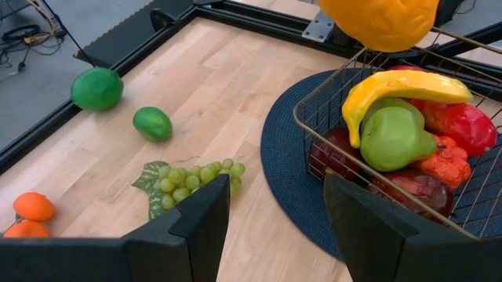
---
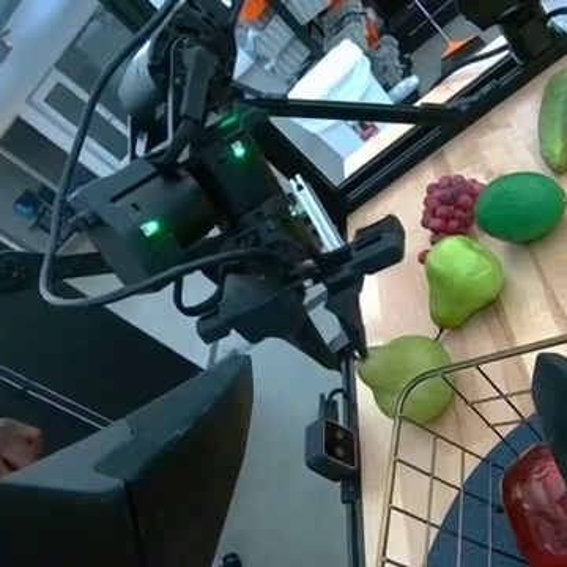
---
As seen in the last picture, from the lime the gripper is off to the left.
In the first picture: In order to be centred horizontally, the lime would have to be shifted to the right.
